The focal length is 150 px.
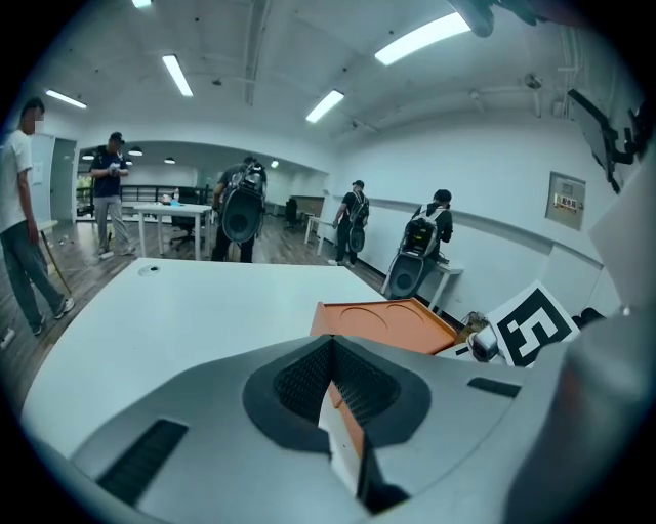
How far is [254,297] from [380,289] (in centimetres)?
231.1

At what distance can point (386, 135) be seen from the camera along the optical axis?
261.3 centimetres

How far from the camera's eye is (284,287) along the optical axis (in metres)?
0.415

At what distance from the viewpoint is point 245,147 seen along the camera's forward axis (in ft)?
9.786

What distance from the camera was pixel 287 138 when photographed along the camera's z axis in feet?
10.786

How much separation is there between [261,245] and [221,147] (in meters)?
2.936

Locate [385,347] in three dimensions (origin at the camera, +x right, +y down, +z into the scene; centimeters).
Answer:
(3.3, 5.2, 8.2)

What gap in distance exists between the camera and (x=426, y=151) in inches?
77.71

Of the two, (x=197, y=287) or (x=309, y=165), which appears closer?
(x=197, y=287)

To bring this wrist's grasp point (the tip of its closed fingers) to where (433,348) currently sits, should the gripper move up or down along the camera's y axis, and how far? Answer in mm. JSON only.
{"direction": "down", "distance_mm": 88}

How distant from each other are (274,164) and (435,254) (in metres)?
5.217

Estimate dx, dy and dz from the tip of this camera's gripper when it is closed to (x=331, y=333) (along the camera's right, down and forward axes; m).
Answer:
(-0.006, 0.046, 0.088)

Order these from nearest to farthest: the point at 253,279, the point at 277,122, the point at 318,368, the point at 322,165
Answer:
the point at 318,368 < the point at 253,279 < the point at 277,122 < the point at 322,165

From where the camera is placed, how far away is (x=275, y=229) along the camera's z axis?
15.259ft

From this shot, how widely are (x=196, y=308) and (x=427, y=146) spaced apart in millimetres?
3175

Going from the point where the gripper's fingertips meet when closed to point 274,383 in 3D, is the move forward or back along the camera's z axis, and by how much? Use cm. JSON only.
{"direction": "back", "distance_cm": 6.1}

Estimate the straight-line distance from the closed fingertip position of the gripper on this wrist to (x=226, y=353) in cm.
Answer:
20.3

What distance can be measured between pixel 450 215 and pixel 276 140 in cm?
407.7

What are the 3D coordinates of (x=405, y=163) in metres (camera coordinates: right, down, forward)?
(1.336, -1.728, 2.341)

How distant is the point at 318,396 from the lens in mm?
80

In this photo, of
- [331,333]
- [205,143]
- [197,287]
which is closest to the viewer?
[331,333]

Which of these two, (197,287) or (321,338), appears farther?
(197,287)

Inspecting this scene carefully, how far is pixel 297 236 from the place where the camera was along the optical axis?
4.386m

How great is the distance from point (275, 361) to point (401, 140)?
3521 millimetres

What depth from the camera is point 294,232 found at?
15.908ft

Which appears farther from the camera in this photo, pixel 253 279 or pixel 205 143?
pixel 205 143

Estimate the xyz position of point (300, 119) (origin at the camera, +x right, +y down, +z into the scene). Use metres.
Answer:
(-0.747, -3.602, 3.112)
